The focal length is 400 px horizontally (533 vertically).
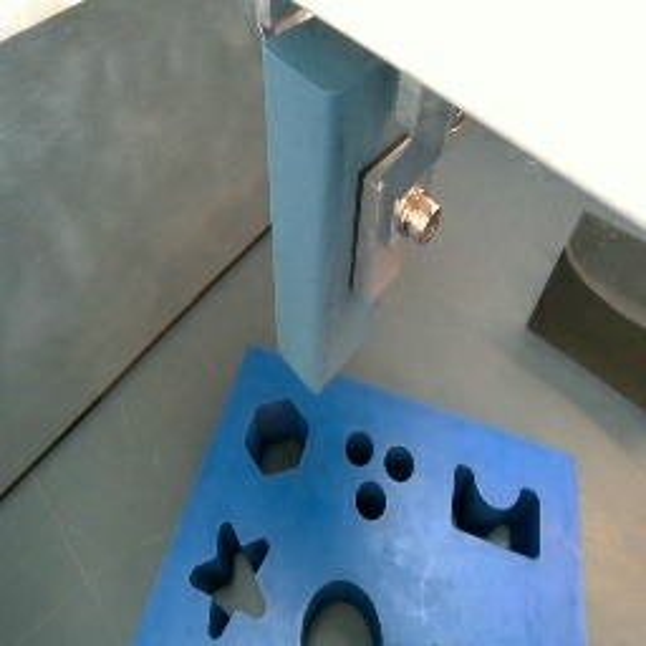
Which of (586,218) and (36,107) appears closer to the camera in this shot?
(36,107)

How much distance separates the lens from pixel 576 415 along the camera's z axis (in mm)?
319

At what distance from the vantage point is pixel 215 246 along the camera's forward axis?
392 mm

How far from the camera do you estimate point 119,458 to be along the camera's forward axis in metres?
0.31

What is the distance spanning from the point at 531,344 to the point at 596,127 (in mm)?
328

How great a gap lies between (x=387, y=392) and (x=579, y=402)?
17.6 cm

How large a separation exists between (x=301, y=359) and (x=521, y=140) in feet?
0.37

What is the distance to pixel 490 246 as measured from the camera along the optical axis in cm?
41.1

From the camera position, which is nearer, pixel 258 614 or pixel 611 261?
pixel 258 614

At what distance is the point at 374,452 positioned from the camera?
257 millimetres

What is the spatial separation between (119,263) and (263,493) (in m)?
0.21

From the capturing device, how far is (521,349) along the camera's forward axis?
13.79 inches

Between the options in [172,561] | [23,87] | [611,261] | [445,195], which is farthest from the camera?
[445,195]

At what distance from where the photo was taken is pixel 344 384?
0.922 ft

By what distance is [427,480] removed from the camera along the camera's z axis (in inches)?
9.74

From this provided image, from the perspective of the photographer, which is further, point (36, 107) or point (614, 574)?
point (36, 107)

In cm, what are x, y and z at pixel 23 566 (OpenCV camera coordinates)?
(-20.7, 12.8, 27.8)

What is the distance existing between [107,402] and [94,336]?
0.04 m

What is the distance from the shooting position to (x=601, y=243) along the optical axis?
372 millimetres

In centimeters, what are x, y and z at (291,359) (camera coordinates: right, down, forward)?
(-1.1, 1.1, 17.6)

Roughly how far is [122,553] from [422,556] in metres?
0.21

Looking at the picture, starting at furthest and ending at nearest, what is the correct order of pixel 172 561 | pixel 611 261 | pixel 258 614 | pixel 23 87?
pixel 611 261 > pixel 23 87 > pixel 258 614 > pixel 172 561

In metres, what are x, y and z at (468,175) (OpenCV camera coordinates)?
(0.181, -0.134, 0.466)
